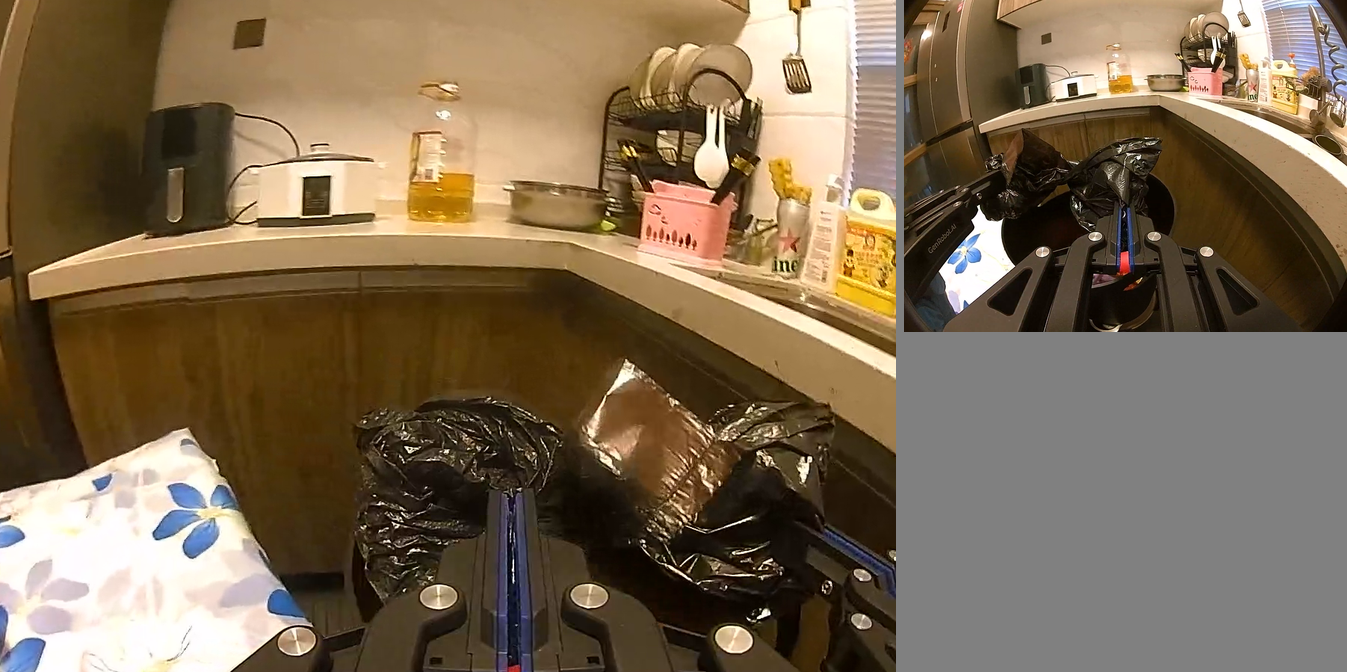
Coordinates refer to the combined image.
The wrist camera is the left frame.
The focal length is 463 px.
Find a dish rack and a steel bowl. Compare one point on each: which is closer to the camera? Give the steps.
Dish rack: pixel (688, 108), depth ≈ 86.7 cm
Steel bowl: pixel (560, 203), depth ≈ 103.6 cm
Compare the depths: 86.7 < 103.6
Closer to the camera: dish rack
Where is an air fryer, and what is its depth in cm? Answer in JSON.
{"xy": [187, 167], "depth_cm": 72.1}
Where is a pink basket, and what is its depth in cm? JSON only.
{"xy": [685, 223], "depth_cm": 70.5}
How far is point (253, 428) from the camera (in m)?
0.715
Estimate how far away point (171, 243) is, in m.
0.593
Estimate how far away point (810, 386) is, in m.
0.311
